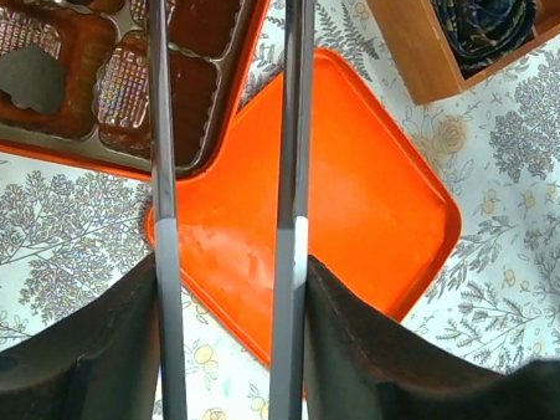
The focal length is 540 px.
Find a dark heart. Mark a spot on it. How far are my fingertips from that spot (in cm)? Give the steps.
Where the fingertips would meet: pixel (233, 263), depth ~ 14.9 cm
Dark heart: pixel (30, 78), depth ~ 18.6 cm
Ahead = object depth - fingertip depth = 18.6 - 14.9 = 3.7 cm
Right of the fingertips ~ -7.2 cm
Down from the fingertips ~ -6.0 cm
Distance = sqrt(ahead**2 + right**2 + down**2) = sqrt(3.7**2 + (-7.2)**2 + (-6.0)**2) = 10.1 cm
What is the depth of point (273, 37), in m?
0.366
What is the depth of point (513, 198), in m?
0.446
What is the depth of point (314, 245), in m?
0.366
